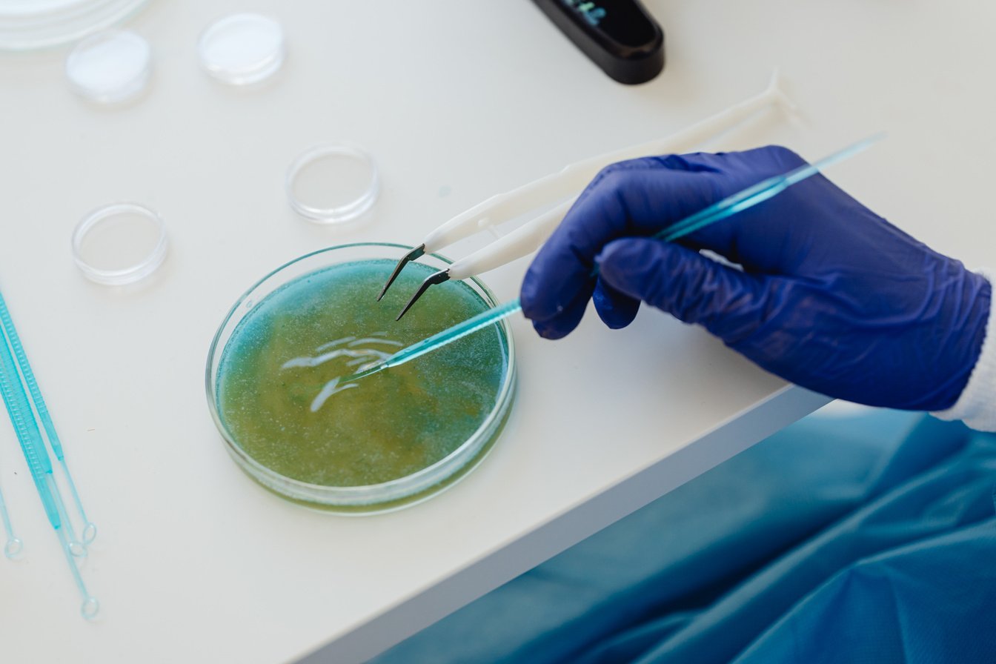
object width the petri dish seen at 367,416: 4 inches.
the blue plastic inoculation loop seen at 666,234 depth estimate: 16 inches.
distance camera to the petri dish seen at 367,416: 17 inches.
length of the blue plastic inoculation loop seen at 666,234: 7 inches.
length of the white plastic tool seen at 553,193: 6 inches.
